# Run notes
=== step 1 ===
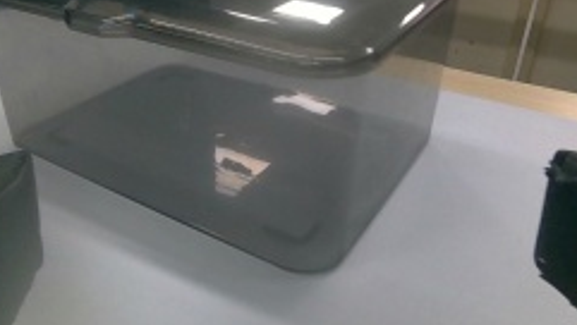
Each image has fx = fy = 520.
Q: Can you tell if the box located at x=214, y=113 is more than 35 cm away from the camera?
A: No.
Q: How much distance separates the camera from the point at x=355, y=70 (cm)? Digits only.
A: 18.5
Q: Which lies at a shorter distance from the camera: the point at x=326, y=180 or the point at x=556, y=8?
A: point at x=326, y=180
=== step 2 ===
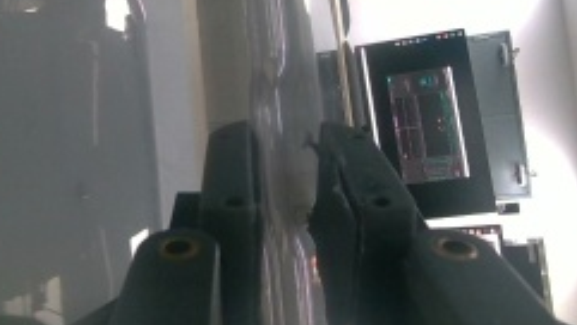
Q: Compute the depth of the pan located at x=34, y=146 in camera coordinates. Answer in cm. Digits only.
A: 18.6
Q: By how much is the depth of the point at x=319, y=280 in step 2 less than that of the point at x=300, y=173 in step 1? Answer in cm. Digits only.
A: 11.7
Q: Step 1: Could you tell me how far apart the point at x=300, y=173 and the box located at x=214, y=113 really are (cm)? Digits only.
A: 4.3
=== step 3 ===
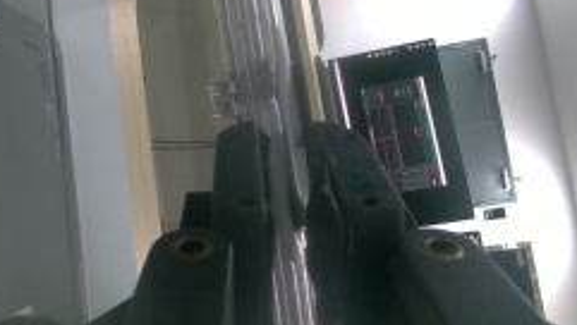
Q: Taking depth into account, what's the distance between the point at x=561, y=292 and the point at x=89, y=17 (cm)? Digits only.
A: 438.5
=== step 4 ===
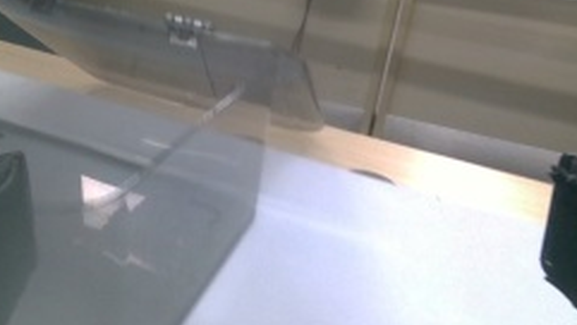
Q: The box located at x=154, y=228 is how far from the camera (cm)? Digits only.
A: 17.2
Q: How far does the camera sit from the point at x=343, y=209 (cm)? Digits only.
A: 32.1
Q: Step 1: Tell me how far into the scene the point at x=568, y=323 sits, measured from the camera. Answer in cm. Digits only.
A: 21.4
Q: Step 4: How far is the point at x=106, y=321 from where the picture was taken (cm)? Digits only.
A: 16.6
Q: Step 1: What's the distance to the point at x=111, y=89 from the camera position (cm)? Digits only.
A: 23.8
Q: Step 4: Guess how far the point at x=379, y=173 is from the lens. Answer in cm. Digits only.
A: 41.2
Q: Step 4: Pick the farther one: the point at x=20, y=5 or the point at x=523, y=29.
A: point at x=523, y=29
